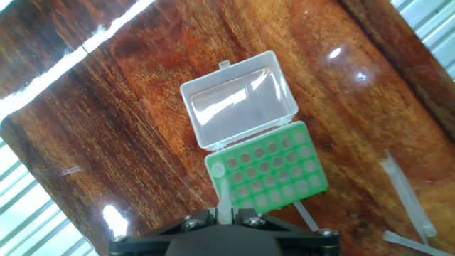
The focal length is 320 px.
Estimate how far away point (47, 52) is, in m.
0.491
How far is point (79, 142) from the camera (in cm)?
49.4
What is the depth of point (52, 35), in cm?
49.1
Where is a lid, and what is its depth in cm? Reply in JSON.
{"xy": [239, 99], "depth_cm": 48.1}
